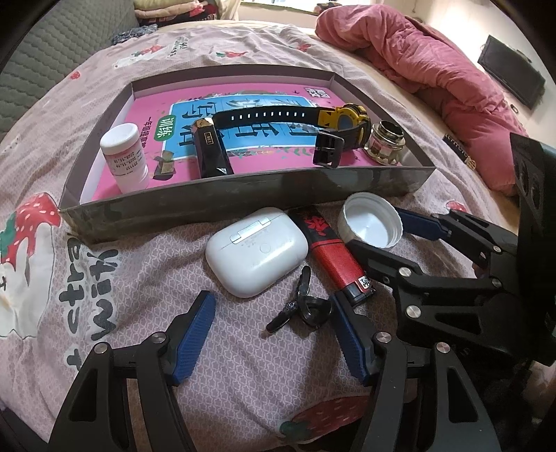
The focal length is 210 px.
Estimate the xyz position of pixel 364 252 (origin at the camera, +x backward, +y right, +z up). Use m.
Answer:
(-0.129, 0.057, -0.009)

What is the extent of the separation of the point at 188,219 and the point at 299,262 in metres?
0.073

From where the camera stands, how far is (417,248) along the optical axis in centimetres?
15.3

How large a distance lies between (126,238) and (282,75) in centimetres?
29.0

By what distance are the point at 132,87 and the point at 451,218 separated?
1.269ft

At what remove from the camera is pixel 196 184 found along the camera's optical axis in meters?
0.103

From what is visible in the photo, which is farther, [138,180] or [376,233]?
[376,233]

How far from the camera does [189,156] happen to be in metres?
0.153

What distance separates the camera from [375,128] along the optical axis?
17.1 centimetres

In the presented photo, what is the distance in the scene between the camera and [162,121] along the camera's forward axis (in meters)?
0.177

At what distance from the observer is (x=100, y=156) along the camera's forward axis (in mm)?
133

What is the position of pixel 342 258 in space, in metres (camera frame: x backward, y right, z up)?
(-0.130, 0.043, -0.012)

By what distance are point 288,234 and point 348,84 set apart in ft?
0.865

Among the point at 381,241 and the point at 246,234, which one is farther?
the point at 381,241

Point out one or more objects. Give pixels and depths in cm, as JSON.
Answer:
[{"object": "upturned white cap", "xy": [371, 221], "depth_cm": 15.3}, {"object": "grey tray", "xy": [242, 204], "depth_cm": 13.0}, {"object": "red-and-black lighter", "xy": [333, 250], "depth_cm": 13.3}, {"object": "white earbud case", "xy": [258, 250], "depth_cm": 12.0}, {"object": "pink booklet", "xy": [146, 114], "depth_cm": 18.2}, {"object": "black box", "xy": [212, 149], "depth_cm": 12.8}]

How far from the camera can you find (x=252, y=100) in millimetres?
211

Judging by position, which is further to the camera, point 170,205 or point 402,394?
point 170,205

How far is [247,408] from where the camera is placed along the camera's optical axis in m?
0.087
